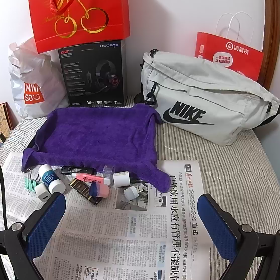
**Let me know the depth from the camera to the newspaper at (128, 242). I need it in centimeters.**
21.6

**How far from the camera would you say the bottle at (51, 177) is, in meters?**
0.276

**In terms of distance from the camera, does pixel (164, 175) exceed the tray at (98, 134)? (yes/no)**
no

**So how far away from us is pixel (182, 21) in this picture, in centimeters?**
40.3

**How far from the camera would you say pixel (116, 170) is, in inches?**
12.3

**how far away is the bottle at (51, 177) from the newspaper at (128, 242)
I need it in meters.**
0.201

